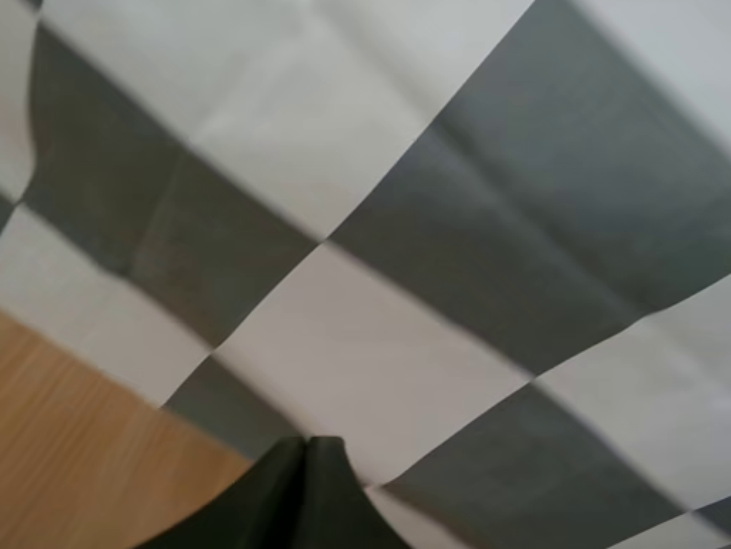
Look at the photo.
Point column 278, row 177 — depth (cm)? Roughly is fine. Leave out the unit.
27
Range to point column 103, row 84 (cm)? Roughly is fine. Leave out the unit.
27
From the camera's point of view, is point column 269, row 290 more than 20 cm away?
yes
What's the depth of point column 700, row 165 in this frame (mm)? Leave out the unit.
238
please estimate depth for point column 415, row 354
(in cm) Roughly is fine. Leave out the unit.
33
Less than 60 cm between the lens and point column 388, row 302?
yes
